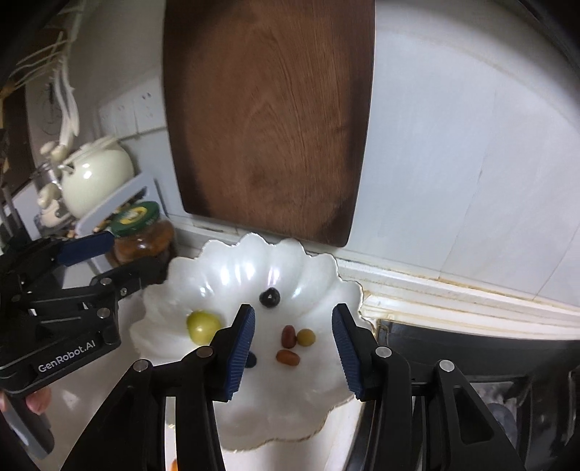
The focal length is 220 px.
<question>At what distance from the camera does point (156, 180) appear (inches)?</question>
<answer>I'd say 14 in.</answer>
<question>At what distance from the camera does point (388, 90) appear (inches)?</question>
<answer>I'd say 7 in.</answer>
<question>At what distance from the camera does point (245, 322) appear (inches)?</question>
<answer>I'd say 4 in.</answer>
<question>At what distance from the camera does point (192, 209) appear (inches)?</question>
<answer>I'd say 13 in.</answer>
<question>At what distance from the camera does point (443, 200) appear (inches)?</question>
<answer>I'd say 9 in.</answer>
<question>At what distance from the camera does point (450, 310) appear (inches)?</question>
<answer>I'd say 12 in.</answer>
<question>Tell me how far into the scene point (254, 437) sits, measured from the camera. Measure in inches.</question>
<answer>Looks like 6 in.</answer>
